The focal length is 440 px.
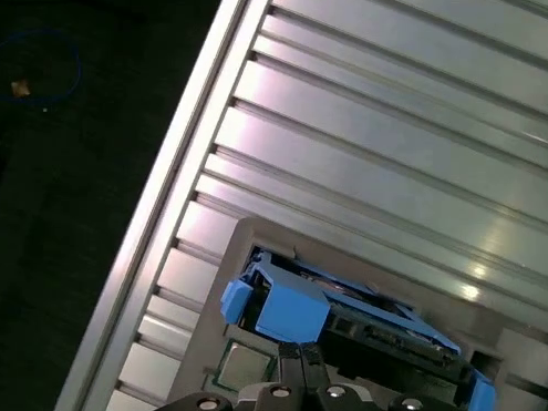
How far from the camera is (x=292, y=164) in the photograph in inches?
13.47

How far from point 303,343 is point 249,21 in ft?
0.876

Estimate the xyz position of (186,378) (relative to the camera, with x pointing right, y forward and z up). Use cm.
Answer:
(-6.6, 33.4, -13.0)

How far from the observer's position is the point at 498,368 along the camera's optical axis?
29.8 centimetres

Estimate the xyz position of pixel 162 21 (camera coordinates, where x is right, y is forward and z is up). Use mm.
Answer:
(-298, 1143, 490)

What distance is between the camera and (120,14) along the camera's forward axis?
1.146m

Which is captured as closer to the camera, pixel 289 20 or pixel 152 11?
pixel 289 20

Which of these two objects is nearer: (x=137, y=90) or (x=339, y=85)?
(x=339, y=85)

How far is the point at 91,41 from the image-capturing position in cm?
114.8

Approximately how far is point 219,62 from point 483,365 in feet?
0.983

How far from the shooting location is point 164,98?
3.749ft

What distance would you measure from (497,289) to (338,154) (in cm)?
16.3

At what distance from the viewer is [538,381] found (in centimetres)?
34.1

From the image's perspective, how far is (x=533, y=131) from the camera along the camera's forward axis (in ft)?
1.114

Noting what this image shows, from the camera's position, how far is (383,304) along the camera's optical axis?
29.3 cm

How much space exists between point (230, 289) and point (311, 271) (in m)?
0.128

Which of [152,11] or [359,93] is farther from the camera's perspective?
[152,11]

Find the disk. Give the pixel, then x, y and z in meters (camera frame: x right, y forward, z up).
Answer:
(351, 321), at (0.033, 0.189, -0.050)
